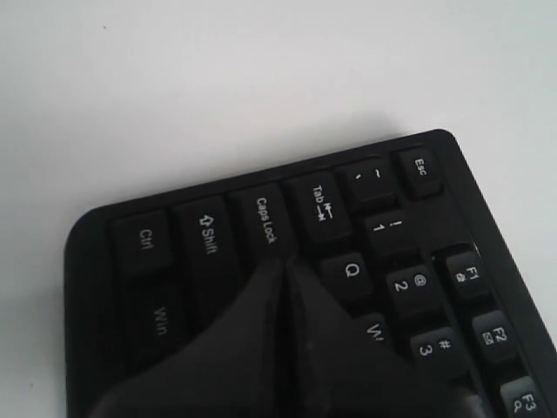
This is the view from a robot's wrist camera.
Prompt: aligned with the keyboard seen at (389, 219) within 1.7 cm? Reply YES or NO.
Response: NO.

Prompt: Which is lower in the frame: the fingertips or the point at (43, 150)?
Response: The fingertips.

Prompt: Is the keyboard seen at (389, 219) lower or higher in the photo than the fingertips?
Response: Higher.

